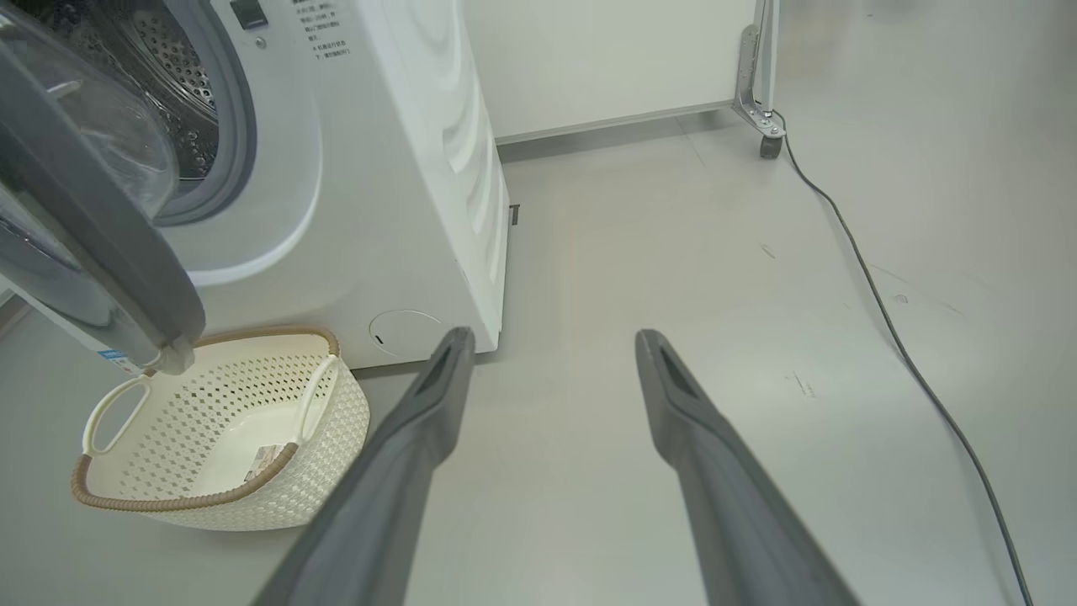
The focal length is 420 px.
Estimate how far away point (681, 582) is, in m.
0.402
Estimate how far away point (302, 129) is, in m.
0.385
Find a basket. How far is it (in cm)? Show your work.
Pixel: (230, 453)
Opposite edges: (220, 336), (220, 529)
Size in the image = 529 − 336 = 193 px
Real size ≈ 24.4 cm
Depth = focal length × real size ÷ size in the image = 420 × 24.4 ÷ 193 = 53.1 cm
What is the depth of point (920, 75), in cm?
109.6
